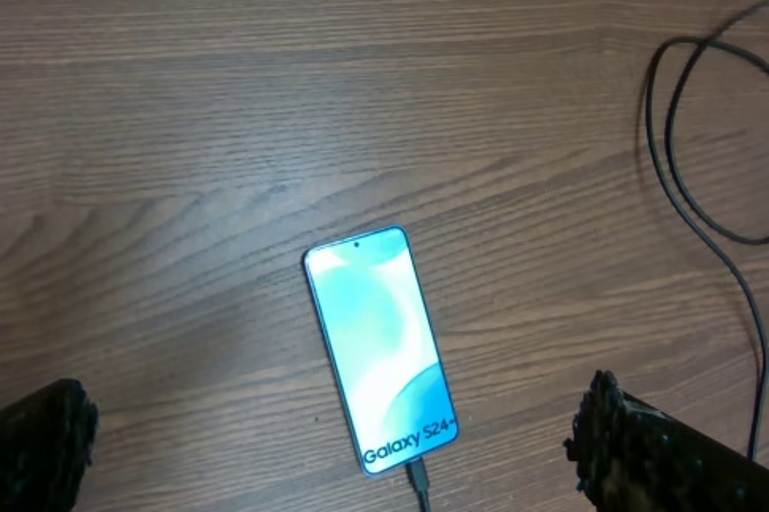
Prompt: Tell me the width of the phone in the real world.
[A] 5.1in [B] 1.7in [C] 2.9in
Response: C

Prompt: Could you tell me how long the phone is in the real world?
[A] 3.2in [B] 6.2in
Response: B

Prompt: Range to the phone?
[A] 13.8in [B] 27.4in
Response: A

